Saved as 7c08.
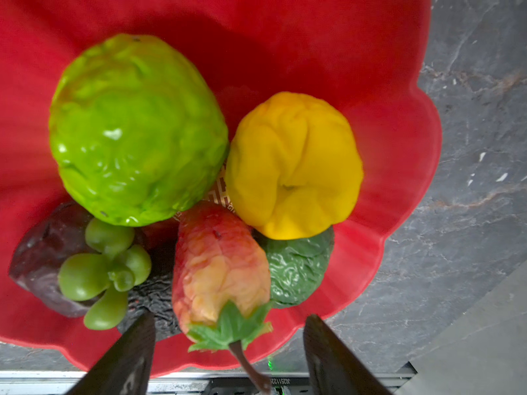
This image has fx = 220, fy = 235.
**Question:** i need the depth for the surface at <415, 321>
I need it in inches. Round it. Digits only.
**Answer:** 14

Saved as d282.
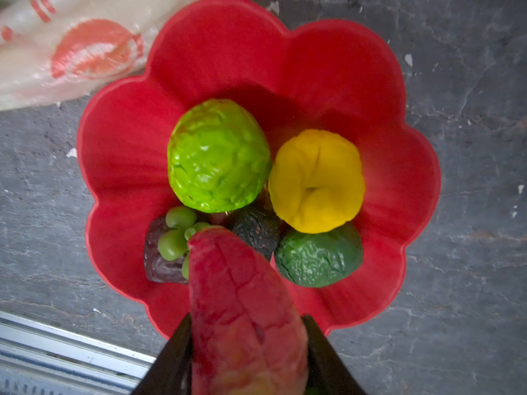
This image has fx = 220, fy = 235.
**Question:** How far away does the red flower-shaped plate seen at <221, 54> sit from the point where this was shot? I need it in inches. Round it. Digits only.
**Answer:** 6

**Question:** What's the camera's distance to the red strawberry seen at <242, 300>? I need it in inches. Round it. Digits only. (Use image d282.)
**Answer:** 3

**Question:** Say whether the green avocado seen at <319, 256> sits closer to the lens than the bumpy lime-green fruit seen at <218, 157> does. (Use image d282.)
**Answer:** no

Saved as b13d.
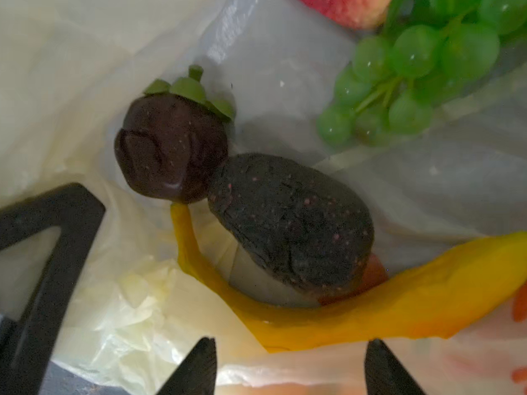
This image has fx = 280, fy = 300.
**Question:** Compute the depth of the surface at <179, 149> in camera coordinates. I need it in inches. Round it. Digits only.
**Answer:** 6

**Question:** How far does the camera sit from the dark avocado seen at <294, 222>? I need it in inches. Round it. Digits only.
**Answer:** 4

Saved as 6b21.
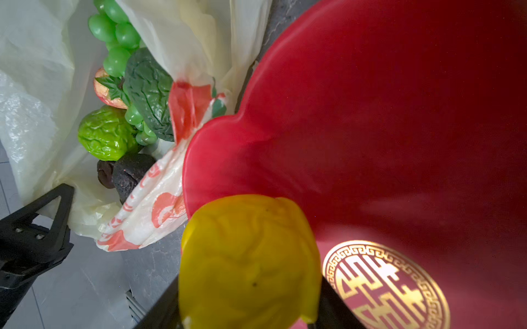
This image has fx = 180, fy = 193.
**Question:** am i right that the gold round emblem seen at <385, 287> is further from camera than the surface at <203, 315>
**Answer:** yes

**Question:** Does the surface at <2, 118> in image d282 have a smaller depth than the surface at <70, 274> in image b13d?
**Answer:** no

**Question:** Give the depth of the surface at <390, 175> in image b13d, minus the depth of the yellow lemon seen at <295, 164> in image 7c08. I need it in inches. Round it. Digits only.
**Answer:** 2

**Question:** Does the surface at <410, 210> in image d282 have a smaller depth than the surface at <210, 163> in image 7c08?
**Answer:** no

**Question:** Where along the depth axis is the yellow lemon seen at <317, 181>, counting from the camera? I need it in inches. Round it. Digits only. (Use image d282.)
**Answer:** 5

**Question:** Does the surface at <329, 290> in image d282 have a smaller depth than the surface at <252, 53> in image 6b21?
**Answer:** no

